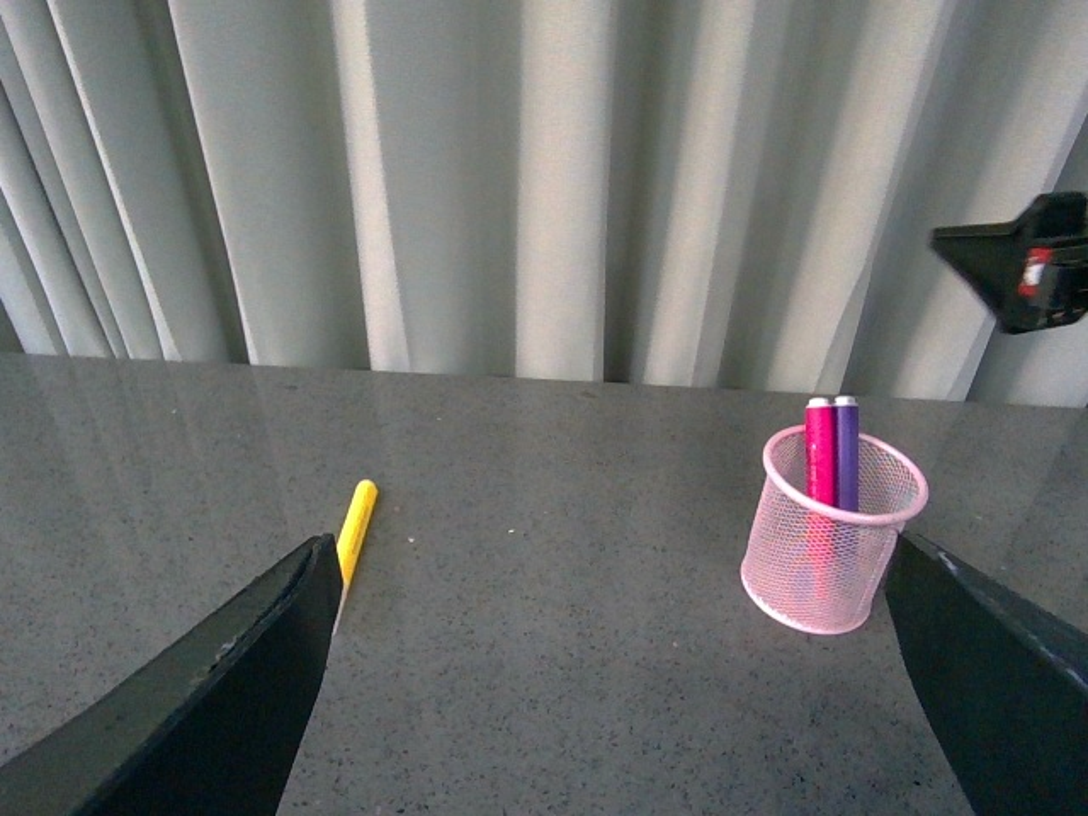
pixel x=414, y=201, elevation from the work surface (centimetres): 17
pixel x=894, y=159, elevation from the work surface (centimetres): 23
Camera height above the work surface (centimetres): 31
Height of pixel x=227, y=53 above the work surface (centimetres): 28
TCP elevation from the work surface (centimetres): 24
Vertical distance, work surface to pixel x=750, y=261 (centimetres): 12
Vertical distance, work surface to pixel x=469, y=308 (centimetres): 7
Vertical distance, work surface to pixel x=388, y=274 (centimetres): 11
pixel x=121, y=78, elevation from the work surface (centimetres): 26
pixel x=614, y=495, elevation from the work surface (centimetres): 0
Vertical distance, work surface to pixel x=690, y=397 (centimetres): 0
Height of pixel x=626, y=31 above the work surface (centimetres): 31
